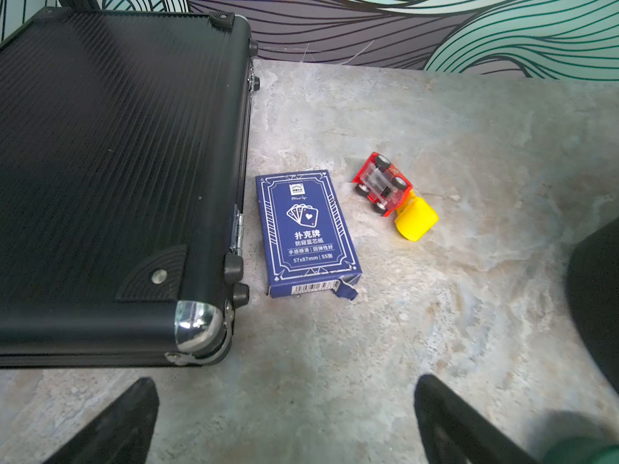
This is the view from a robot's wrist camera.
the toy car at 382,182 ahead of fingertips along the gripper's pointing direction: 5.4 inches
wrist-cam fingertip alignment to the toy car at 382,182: Right: 3.0 inches and up: 1.2 inches
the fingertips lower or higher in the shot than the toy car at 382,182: Lower
